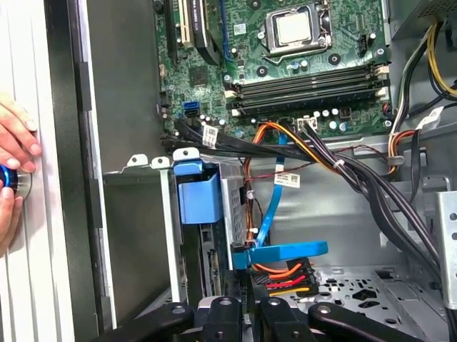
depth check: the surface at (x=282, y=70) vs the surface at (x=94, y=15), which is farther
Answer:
The surface at (x=282, y=70)
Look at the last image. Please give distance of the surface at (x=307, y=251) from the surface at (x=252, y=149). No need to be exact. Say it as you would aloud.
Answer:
Four inches
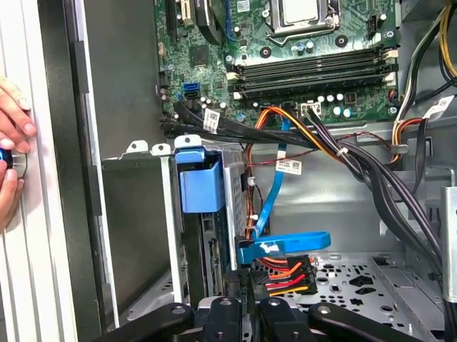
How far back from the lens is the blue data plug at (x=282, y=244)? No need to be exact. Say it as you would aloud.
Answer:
Seven inches
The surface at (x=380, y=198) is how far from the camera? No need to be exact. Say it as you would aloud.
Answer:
Eight inches
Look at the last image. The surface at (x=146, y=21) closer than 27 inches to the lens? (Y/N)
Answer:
Y
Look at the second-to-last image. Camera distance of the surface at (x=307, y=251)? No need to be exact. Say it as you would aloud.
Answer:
Seven inches
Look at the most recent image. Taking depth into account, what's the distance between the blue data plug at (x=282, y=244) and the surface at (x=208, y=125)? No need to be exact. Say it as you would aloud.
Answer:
Five inches
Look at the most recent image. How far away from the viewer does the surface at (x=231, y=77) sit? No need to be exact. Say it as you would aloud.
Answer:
Eleven inches
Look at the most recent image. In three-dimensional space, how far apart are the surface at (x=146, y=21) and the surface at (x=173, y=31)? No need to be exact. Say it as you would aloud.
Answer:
One inch
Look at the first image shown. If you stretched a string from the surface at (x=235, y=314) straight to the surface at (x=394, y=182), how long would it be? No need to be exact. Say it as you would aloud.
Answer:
Eight inches
